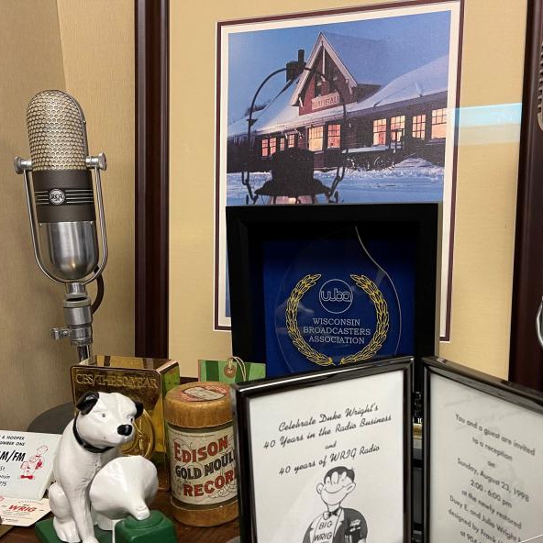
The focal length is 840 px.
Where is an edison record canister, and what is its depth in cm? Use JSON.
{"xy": [201, 453], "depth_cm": 70.4}
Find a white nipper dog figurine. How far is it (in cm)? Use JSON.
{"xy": [85, 463], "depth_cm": 65.7}
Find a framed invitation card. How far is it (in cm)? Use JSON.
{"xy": [324, 495], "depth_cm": 57.9}
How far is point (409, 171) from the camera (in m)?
0.863
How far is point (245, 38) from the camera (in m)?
0.913
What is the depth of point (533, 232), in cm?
81.6
